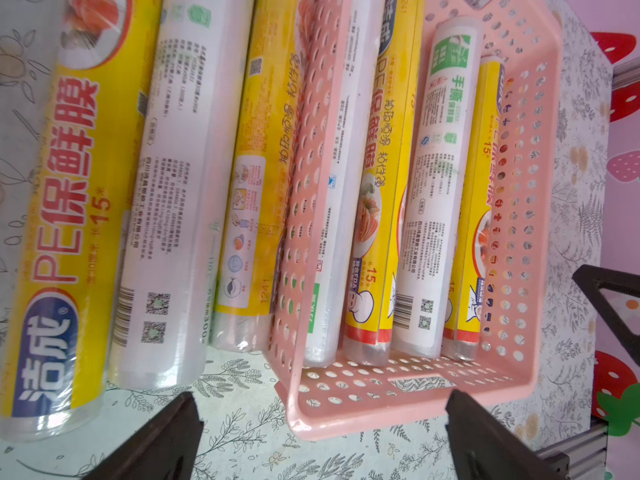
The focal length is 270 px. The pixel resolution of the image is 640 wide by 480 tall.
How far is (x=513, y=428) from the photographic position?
0.364 metres

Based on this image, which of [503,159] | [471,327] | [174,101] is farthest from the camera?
[503,159]

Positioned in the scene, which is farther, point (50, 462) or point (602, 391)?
point (602, 391)

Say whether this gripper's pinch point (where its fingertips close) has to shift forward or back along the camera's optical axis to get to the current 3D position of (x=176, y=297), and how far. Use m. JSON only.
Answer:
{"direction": "forward", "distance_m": 0.048}

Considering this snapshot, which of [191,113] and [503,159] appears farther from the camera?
[503,159]

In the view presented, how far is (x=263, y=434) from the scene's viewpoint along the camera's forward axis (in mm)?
206

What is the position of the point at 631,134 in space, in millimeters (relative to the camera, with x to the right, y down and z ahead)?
(668, -212, 559)

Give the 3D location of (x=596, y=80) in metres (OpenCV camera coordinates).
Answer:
(0.533, -0.288, 0.508)

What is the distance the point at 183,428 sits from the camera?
0.080 m

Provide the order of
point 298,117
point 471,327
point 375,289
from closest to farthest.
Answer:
point 298,117
point 375,289
point 471,327

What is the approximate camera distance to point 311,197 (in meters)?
0.149

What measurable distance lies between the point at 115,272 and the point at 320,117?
0.135 meters

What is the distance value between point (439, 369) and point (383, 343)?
0.070m

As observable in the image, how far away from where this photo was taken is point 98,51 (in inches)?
5.31

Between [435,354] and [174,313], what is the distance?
20.6 centimetres

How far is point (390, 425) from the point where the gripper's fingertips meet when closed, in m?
0.096

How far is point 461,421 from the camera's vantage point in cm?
8.2

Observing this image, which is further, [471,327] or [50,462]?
[471,327]

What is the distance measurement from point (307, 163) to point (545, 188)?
0.813ft

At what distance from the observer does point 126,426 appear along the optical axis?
0.167 meters

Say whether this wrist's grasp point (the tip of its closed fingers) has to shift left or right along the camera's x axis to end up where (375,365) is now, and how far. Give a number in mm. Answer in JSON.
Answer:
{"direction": "right", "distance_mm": 43}

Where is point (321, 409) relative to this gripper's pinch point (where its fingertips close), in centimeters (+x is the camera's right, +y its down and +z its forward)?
(-0.2, 3.6, 5.4)

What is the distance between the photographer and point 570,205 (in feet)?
1.476

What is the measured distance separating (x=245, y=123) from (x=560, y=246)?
523 millimetres

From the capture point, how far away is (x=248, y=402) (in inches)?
7.91

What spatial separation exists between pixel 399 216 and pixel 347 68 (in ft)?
0.357

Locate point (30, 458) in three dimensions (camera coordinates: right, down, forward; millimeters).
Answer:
(-158, 112, 148)
